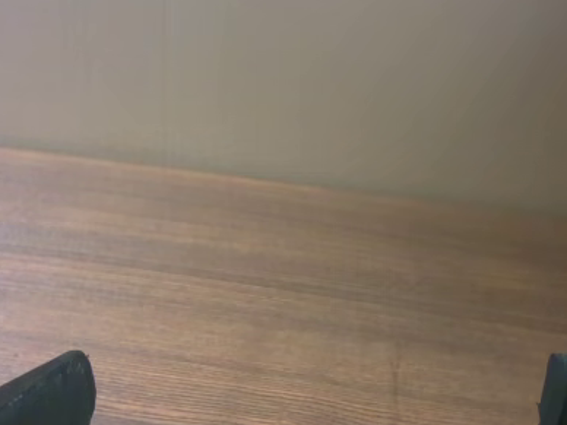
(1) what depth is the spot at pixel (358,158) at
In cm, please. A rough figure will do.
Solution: 63 cm
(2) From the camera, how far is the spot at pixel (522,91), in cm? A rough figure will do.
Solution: 57 cm
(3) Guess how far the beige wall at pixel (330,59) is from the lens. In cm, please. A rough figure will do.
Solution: 58 cm
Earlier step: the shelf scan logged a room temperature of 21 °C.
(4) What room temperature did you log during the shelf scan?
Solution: 21 °C
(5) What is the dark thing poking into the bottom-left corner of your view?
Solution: It looks like the tip of one of my gripper's fingers.
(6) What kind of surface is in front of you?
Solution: It is a brown surface with a wood-grain look.
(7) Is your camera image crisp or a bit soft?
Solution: It is a bit soft, with little fine detail showing.
